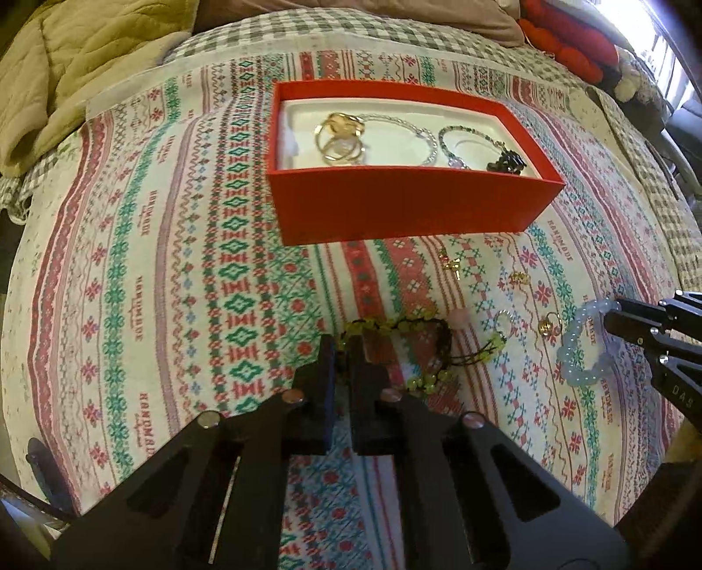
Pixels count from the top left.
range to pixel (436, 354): 13.1 cm.
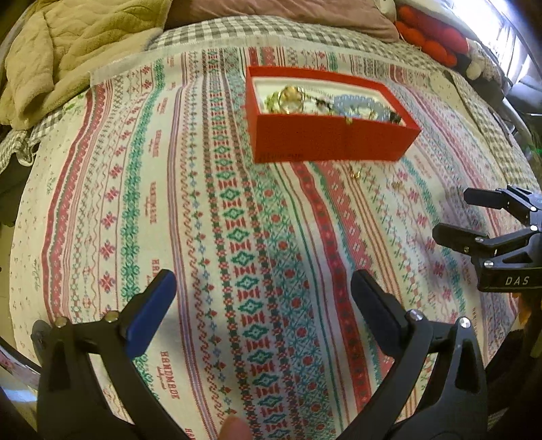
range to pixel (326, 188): 18.1 cm.
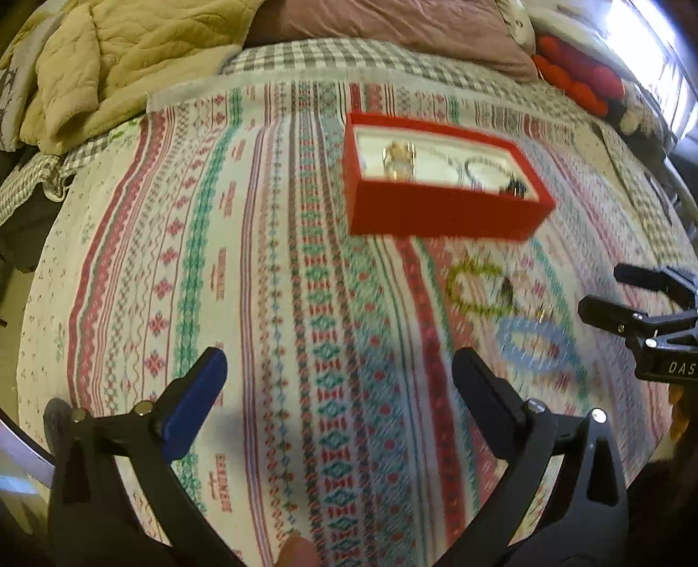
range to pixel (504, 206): 17.2 cm.
